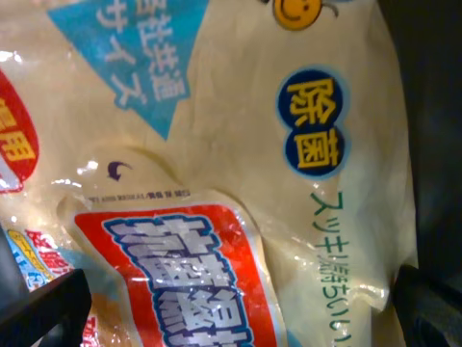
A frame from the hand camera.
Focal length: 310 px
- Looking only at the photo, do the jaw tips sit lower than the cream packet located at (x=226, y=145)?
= yes
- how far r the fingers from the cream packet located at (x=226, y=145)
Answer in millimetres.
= 46
